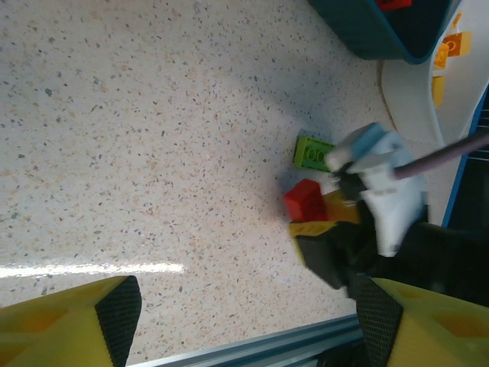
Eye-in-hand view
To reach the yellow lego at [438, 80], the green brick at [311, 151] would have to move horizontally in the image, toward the right.
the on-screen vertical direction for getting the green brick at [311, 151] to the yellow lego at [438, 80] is up
